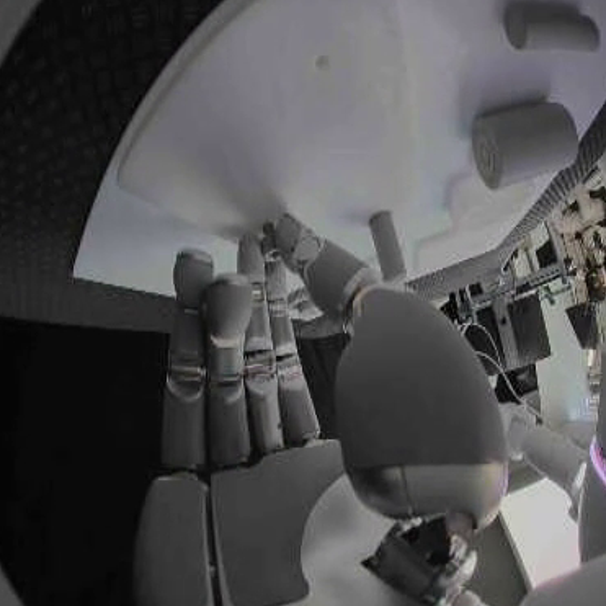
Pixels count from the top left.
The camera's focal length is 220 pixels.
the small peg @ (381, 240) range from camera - 130 millimeters
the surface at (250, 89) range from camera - 57 millimeters
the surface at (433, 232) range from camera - 197 millimeters
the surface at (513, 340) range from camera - 802 millimeters
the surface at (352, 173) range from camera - 103 millimeters
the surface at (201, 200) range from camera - 92 millimeters
